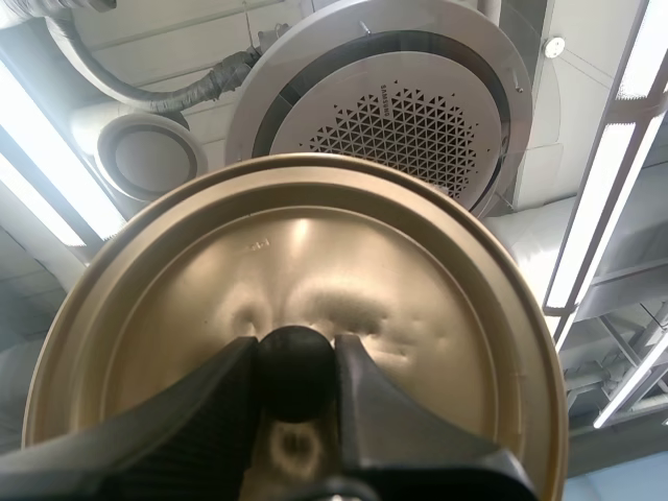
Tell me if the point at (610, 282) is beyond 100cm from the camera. yes
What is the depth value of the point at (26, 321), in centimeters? Looks like 266.3cm.
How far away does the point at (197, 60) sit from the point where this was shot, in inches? 77.5in from the camera.
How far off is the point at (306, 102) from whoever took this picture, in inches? Looks like 43.5in.
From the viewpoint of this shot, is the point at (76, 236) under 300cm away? yes
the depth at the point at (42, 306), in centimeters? 260.5cm from the camera.
